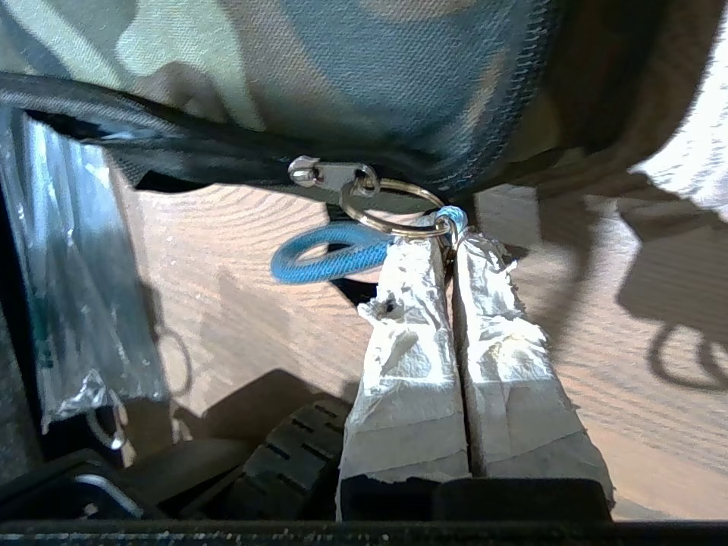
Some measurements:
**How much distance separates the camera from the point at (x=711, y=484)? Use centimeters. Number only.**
26.8

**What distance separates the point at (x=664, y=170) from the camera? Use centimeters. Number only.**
23.9

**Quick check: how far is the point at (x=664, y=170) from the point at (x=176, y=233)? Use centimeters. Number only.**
45.0

